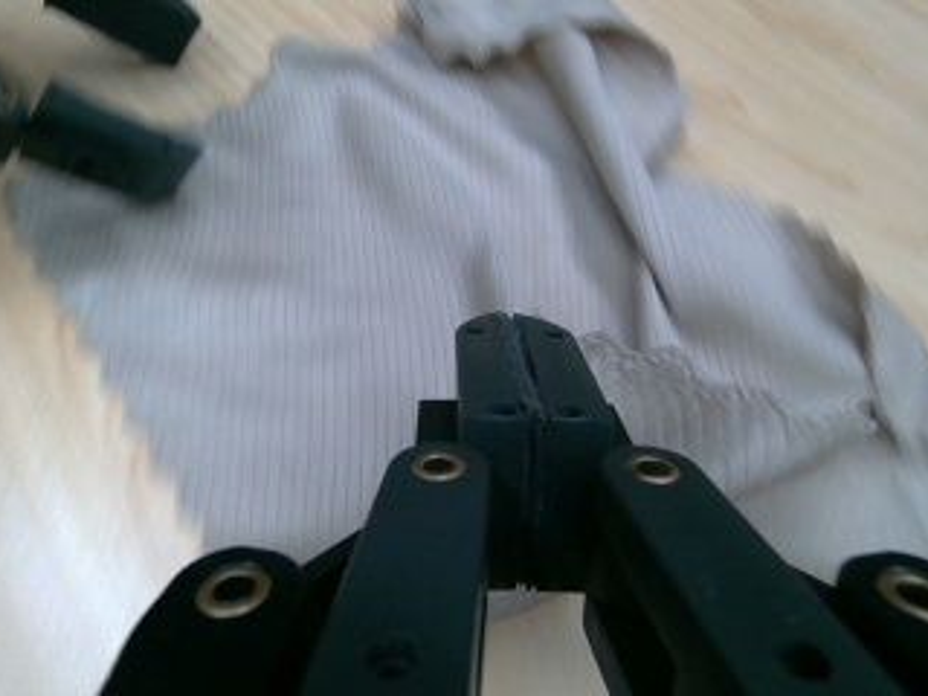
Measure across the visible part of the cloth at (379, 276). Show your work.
Physical size ≈ 24.4 cm
Endpoints: (39, 264), (879, 296)
Size in the image = √((879 - 39)² + (296 - 264)²) = 841 px
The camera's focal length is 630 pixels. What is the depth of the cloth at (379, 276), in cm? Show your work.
Distance = focal length · physical size / size in the image = 630 · 24.4 / 841 = 18.3 cm
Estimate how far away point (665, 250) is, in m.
0.191
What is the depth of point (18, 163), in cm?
19.1
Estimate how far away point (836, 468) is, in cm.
16.1
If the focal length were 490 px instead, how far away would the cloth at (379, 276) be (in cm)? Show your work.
Distance = focal length · physical size / size in the image = 490 · 24.4 / 841 = 14.2 cm
